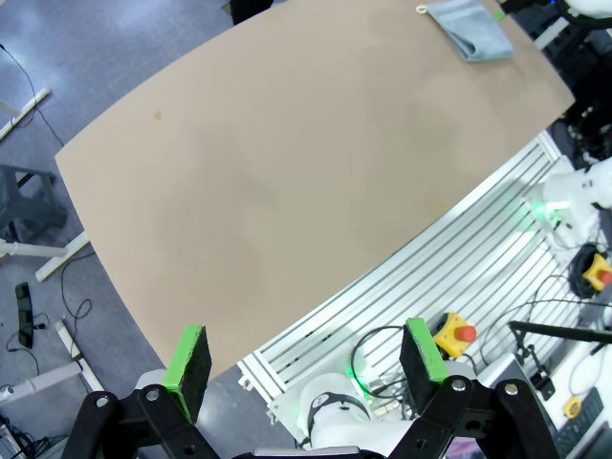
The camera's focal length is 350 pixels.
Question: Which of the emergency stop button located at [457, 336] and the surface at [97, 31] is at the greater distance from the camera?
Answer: Comparing the surface at [97, 31] and the emergency stop button located at [457, 336], the more distant object is the surface at [97, 31].

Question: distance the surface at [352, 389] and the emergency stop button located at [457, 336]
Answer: The direct distance between the surface at [352, 389] and the emergency stop button located at [457, 336] works out to 0.255 meters.

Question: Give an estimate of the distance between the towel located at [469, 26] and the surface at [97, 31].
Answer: Going straight from the towel located at [469, 26] to the surface at [97, 31] covers 2.078 meters.

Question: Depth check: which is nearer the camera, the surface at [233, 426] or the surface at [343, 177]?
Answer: Of the surface at [233, 426] and the surface at [343, 177], the one in front from the camera's view is the surface at [343, 177].

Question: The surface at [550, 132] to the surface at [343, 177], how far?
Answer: Going straight from the surface at [550, 132] to the surface at [343, 177] covers 1.776 meters.

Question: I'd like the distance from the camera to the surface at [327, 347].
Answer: The camera depth at the surface at [327, 347] is 0.747 meters.

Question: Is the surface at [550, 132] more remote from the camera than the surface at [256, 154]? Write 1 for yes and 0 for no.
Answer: 1

